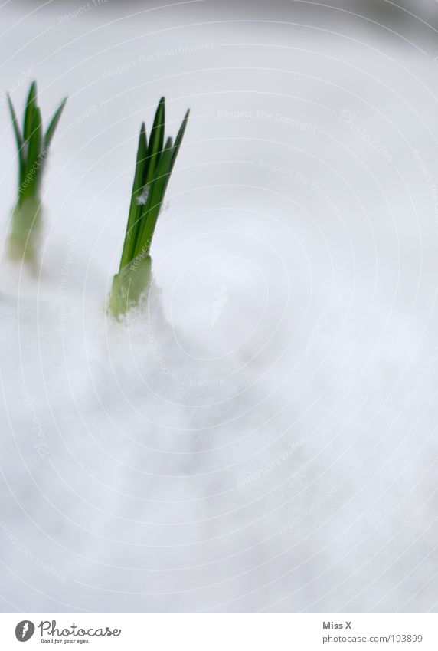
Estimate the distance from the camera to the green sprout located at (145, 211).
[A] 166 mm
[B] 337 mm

[B]

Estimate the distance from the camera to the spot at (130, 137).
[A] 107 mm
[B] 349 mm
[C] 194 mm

[B]

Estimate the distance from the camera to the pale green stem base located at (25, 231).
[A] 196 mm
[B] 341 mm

[B]

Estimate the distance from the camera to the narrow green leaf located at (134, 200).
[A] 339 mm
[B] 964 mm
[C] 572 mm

[A]

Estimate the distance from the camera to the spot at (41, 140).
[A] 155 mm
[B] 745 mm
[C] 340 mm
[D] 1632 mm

[C]

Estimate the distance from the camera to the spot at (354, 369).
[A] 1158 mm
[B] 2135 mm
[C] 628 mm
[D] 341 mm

[D]

